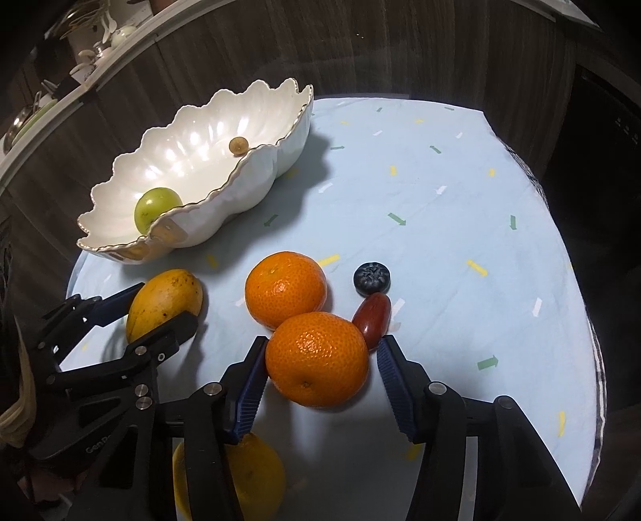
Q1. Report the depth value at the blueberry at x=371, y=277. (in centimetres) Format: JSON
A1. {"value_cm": 13.9}

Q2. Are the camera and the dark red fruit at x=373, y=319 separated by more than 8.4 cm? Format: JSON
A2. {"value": true}

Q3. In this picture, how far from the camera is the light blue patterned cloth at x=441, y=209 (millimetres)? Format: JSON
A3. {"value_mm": 167}

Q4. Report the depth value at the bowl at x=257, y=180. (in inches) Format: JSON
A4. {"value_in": 5.9}

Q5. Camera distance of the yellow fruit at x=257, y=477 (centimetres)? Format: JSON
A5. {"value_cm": 6.9}

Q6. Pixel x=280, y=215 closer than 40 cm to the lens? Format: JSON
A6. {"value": true}

